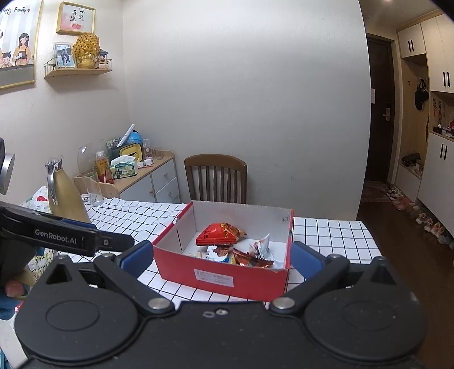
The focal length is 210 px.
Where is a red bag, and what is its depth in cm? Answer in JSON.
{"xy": [220, 234], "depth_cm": 49.8}
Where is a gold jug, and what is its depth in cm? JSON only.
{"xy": [66, 196], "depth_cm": 55.5}
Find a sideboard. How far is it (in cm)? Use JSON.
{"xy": [142, 182], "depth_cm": 104.6}
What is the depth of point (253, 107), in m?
1.127
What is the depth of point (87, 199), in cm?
80.0
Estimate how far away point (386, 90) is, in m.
1.881
